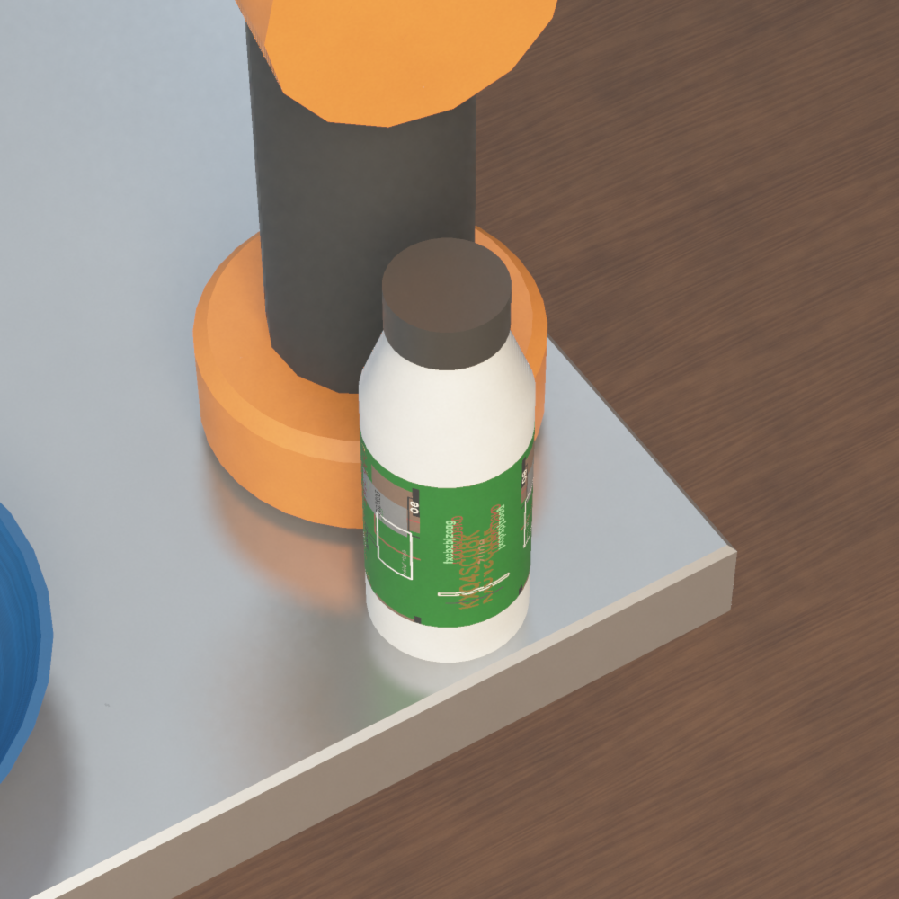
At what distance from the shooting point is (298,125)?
2.365 feet

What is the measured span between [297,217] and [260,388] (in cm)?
6.2

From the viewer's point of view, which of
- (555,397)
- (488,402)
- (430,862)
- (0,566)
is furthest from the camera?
(430,862)

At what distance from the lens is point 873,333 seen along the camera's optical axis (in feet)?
6.497

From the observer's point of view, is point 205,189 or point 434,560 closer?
point 434,560

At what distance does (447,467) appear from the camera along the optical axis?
2.352 ft

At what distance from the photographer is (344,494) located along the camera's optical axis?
0.789 m

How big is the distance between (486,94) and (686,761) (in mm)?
574

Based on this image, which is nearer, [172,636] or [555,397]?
[172,636]

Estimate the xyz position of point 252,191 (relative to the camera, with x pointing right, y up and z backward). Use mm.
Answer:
(-58, 75, -886)

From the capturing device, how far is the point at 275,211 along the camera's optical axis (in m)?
0.753

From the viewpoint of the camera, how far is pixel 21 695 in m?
0.739

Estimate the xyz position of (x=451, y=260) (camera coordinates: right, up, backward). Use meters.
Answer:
(0.001, 0.044, -0.704)

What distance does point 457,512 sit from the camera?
2.395ft

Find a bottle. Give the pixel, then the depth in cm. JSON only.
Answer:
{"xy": [447, 456], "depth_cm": 71.4}

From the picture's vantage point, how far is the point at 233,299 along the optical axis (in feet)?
2.659

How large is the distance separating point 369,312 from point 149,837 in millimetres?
142

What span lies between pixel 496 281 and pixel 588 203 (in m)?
1.366
